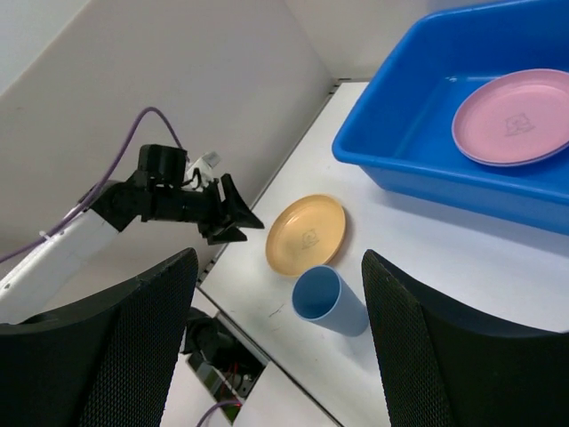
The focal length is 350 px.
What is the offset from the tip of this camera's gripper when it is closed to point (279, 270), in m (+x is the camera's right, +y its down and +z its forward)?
(-0.021, 0.106, 0.582)

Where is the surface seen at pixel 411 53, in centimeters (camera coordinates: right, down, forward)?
(24.0, -31.7, 70.0)

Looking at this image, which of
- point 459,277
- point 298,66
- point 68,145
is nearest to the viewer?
point 459,277

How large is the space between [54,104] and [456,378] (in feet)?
2.617

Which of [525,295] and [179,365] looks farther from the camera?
[179,365]

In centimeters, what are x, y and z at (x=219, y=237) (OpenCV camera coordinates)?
(-13.5, 5.0, 64.6)

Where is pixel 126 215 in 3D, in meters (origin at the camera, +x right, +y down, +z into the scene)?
(-0.228, 0.006, 0.478)

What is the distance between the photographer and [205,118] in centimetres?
84.9

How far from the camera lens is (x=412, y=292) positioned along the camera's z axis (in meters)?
0.095

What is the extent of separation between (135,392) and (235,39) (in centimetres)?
89.1

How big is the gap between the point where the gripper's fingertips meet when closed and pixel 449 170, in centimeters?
39.5

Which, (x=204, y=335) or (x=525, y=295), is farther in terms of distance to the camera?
(x=204, y=335)

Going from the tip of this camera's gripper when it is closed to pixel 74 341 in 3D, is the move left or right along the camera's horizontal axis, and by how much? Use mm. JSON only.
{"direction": "left", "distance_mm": 36}

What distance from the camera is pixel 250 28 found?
0.861 m

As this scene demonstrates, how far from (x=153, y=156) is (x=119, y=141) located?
0.923 ft

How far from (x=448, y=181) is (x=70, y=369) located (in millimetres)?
521

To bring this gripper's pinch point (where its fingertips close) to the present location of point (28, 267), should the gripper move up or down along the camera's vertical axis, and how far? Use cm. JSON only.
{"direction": "down", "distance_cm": 5.0}

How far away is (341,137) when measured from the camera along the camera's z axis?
25.27 inches

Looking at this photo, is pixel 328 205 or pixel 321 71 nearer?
pixel 328 205

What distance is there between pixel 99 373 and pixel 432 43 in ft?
2.639

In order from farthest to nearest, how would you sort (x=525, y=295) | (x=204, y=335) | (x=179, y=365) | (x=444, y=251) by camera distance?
(x=179, y=365)
(x=204, y=335)
(x=444, y=251)
(x=525, y=295)

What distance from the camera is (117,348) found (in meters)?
0.082

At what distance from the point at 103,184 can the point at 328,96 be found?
73.0cm

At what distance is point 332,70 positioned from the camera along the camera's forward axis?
1.035 meters

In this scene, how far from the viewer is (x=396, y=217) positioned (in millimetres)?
655

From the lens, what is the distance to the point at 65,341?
0.207ft

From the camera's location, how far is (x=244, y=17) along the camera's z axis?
0.844m
